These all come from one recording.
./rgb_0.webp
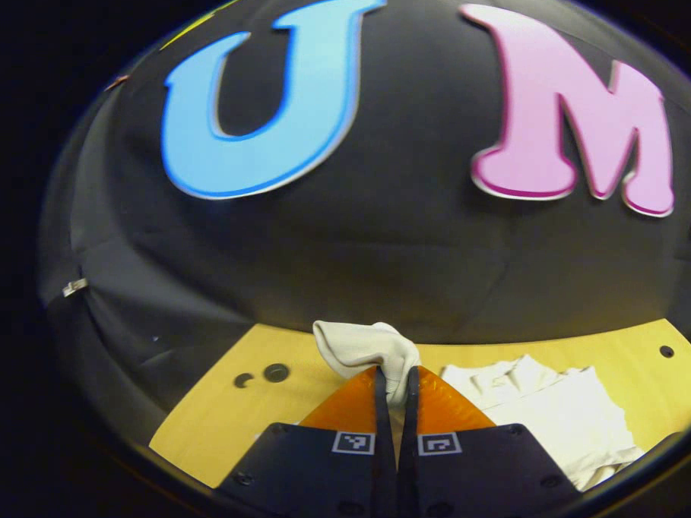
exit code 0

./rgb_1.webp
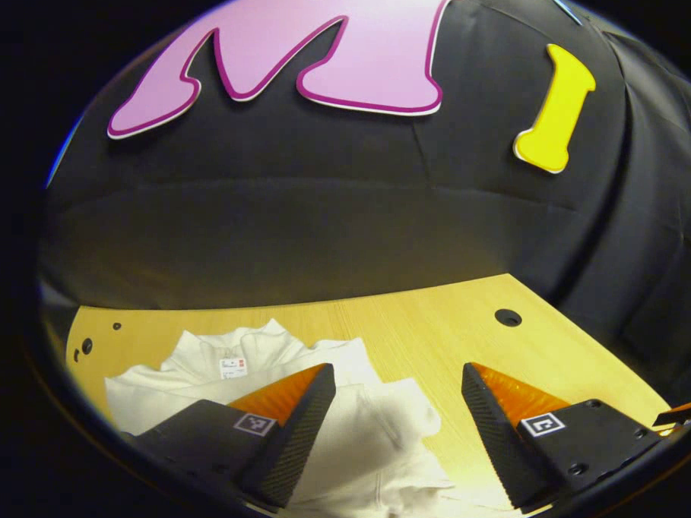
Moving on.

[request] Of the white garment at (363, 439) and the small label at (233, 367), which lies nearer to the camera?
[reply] Going with the white garment.
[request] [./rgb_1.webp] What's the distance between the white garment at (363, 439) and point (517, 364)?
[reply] Roughly 9 inches.
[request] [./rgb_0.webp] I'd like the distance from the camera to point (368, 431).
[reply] Maybe 3 inches.
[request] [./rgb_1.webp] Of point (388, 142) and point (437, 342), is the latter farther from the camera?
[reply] Yes.
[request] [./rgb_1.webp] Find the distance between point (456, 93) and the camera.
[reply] 7 inches or so.
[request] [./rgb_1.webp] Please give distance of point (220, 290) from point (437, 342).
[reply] 13 inches or so.
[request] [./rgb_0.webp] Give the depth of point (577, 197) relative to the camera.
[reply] Around 6 inches.
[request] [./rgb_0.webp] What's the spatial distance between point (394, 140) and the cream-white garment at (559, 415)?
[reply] I'd say 18 inches.
